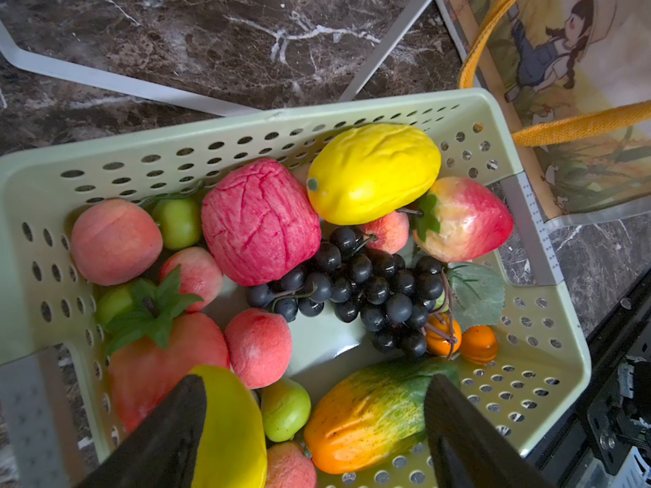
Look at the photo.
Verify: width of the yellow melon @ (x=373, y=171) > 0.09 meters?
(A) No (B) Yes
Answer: (A)
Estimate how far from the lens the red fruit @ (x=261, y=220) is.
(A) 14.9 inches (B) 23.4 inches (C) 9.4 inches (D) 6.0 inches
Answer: (D)
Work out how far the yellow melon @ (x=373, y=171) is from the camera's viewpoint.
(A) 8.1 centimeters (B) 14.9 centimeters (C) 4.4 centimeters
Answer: (B)
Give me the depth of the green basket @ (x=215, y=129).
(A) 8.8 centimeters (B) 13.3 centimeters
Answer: (B)
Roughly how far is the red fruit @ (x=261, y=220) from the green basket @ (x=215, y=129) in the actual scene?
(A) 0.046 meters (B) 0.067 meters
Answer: (A)
